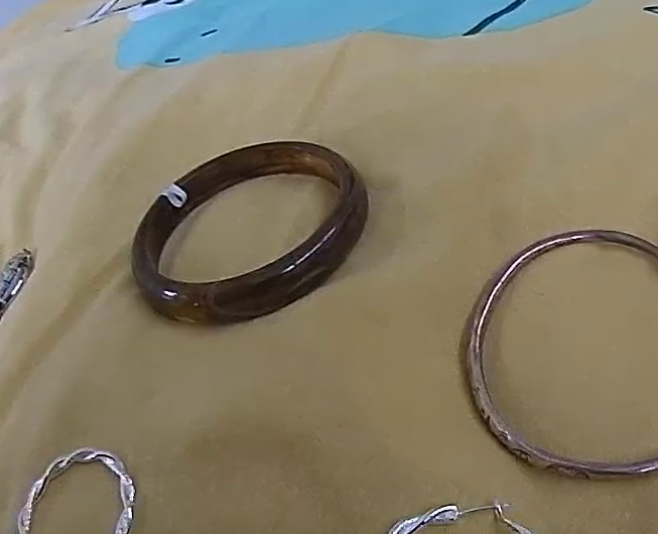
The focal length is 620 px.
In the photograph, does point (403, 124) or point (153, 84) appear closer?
point (403, 124)

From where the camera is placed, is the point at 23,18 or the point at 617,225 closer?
the point at 617,225

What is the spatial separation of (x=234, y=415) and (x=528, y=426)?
0.07m

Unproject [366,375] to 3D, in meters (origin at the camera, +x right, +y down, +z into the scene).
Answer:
(0.009, 0.025, 0.143)

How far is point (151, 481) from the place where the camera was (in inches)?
5.47

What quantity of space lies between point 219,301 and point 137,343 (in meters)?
0.03

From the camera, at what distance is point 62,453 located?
15.4cm

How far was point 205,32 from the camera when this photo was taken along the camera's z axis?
0.36 m

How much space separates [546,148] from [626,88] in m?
0.05

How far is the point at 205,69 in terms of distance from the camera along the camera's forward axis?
0.999 feet

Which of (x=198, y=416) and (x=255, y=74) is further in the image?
(x=255, y=74)

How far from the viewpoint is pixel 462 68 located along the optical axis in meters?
0.23

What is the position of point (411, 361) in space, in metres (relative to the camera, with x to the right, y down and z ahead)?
(0.019, 0.022, 0.142)

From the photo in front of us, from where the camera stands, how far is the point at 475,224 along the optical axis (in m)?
0.17

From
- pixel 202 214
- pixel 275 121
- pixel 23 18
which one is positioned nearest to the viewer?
pixel 202 214

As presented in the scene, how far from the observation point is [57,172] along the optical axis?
28.2cm

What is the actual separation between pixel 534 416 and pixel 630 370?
0.02 metres

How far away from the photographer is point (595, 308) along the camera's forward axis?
0.14 metres

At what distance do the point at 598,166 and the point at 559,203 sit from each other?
0.02 metres

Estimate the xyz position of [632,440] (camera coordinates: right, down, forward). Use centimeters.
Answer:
(6.1, 3.3, 11.1)

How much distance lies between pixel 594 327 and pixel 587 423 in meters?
0.03

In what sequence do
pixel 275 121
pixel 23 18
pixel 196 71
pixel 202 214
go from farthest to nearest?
pixel 23 18
pixel 196 71
pixel 275 121
pixel 202 214

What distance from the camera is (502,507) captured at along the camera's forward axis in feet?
0.36
